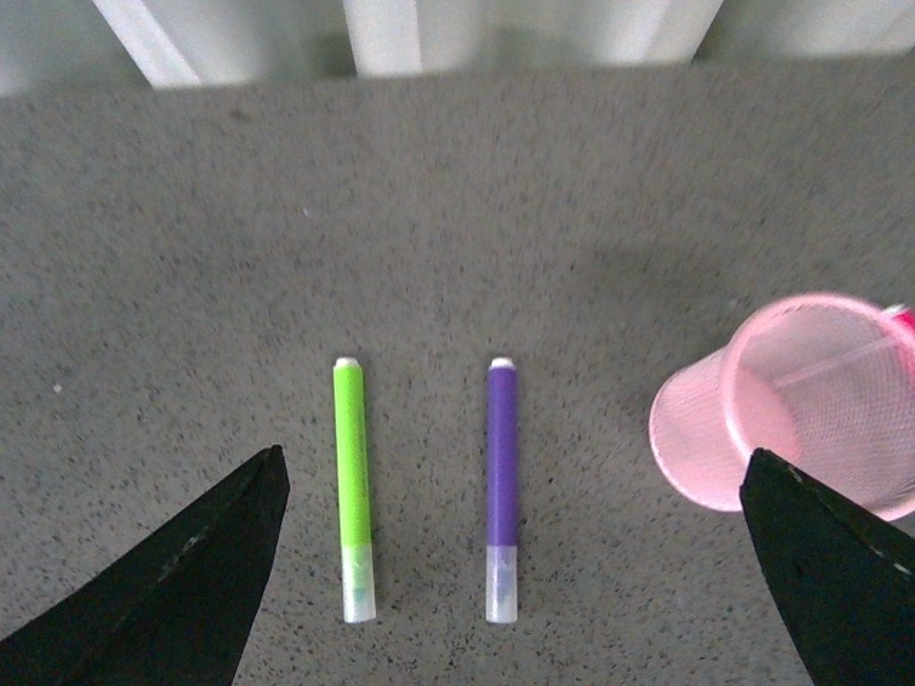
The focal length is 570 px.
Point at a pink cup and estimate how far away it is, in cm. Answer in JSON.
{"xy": [811, 385], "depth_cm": 25.6}
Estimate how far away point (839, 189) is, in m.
0.35
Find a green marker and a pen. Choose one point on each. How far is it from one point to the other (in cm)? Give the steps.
Green marker: pixel (348, 372), depth ~ 29.8 cm
Pen: pixel (503, 378), depth ~ 30.2 cm
Offset in the image plane ~ 8.2 cm
Depth offset = 30.2 - 29.8 = 0.4 cm
Total distance = sqrt(offset in the image plane**2 + depth offset**2) = sqrt(8.2**2 + 0.4**2) = 8.2 cm
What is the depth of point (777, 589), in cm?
9.0
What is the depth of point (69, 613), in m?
0.06
